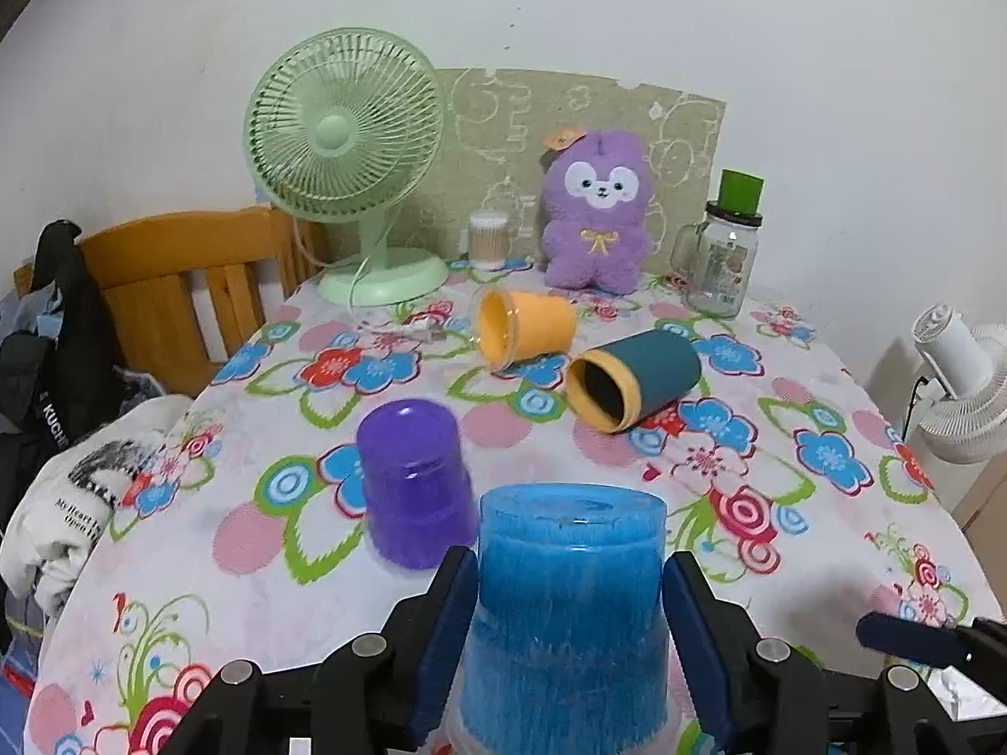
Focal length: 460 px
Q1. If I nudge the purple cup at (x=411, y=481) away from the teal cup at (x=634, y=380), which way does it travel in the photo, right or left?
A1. left

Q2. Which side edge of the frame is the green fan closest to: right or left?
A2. left

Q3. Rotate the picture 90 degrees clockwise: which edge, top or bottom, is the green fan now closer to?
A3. top

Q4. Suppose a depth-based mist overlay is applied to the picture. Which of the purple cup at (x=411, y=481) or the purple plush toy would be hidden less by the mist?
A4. the purple cup

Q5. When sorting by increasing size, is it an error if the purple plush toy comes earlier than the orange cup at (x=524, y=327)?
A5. yes

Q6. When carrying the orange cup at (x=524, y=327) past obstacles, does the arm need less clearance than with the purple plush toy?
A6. yes

